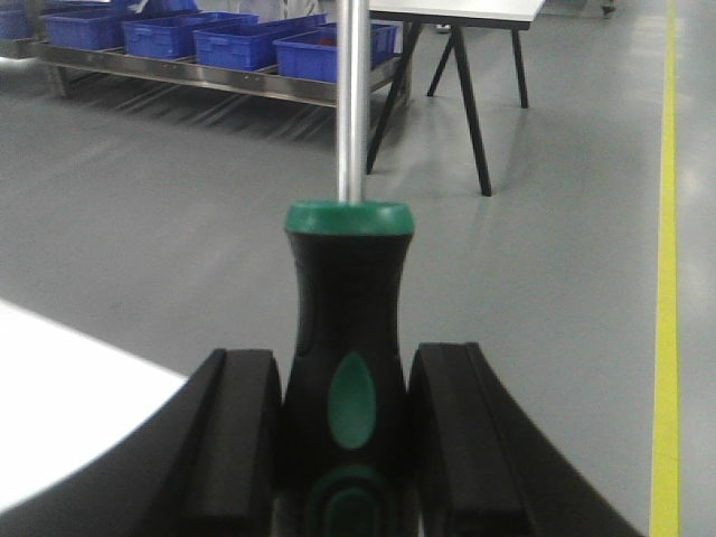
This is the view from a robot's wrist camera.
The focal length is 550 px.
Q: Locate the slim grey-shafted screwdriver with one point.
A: 349,314
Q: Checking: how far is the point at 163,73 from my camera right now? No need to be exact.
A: approximately 2.74 meters
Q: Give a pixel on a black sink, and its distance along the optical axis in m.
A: There isn't a black sink in this view.
